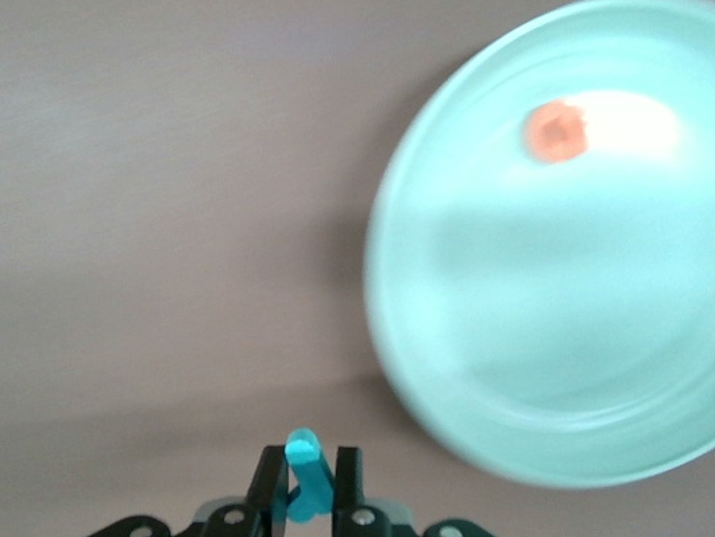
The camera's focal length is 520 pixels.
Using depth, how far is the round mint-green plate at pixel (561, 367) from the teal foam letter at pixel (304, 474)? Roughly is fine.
14 centimeters
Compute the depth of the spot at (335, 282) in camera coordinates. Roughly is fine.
23 centimeters
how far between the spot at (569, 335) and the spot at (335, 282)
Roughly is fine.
11 centimeters
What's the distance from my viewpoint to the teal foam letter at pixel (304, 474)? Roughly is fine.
15 centimeters
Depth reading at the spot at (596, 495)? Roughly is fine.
26 centimeters
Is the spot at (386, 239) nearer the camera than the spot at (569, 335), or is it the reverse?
the spot at (386, 239)
